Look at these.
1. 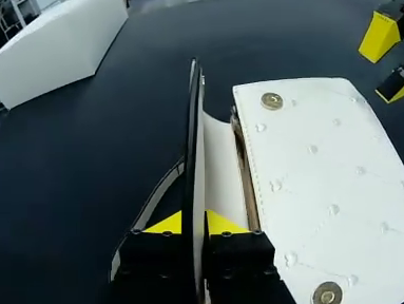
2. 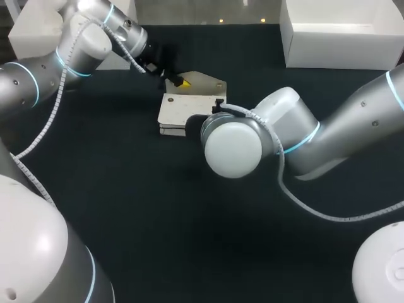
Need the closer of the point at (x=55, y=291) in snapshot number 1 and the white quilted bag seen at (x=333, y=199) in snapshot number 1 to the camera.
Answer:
white quilted bag seen at (x=333, y=199) in snapshot number 1
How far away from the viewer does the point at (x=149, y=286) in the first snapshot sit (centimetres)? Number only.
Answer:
6.6
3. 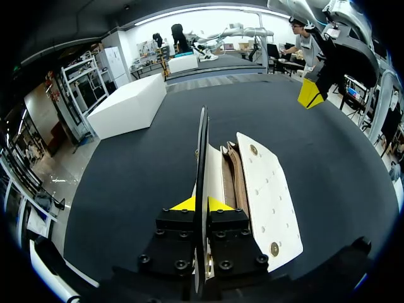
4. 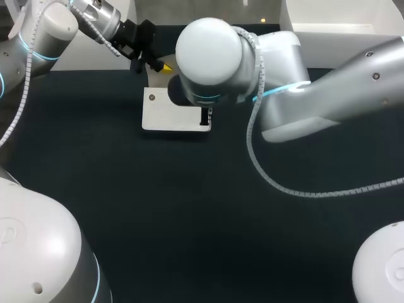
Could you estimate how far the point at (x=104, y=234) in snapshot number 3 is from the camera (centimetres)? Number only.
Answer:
21.7
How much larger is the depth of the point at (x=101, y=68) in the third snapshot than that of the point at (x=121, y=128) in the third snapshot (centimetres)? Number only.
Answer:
202.6
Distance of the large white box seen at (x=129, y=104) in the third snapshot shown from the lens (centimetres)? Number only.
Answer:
43.6
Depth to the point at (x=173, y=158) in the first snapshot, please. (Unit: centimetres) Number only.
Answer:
24.5
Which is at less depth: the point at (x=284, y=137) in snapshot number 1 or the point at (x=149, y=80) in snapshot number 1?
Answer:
point at (x=284, y=137) in snapshot number 1
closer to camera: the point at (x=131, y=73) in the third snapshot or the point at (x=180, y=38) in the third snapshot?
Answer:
point at (x=180, y=38) in the third snapshot
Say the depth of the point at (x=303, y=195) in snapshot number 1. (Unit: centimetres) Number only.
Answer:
13.0
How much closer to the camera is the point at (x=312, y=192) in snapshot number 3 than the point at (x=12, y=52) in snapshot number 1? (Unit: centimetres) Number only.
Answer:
9.4
